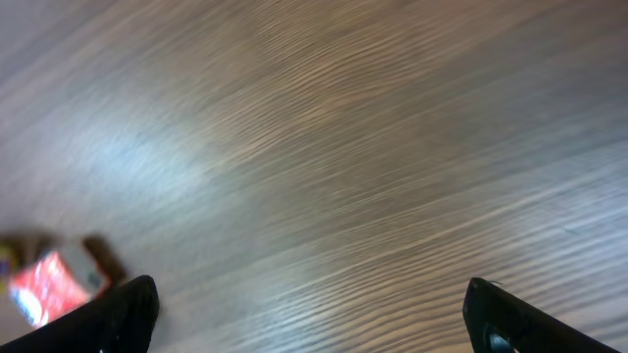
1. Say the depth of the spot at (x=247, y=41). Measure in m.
Approx. 0.24 m.
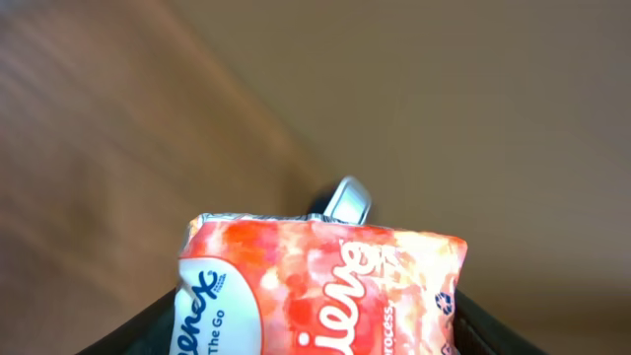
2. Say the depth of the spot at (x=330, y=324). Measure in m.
Approx. 0.07 m.
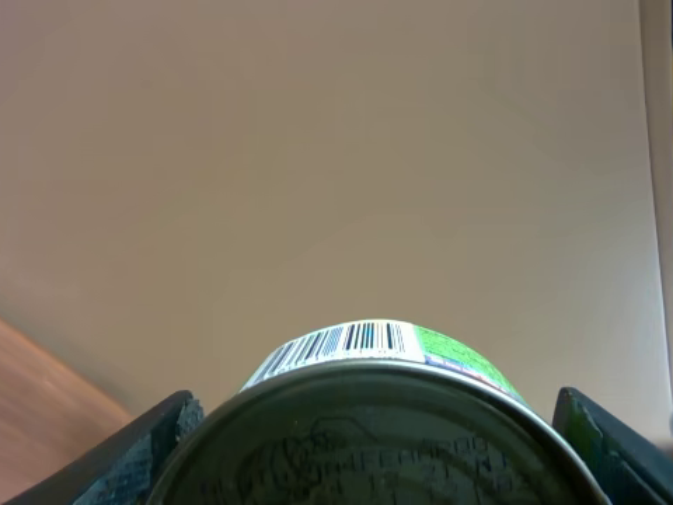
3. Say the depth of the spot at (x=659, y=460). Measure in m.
Approx. 0.06 m.
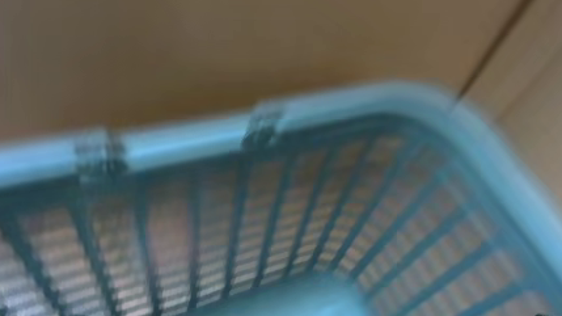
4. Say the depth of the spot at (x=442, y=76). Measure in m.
Approx. 0.55 m.
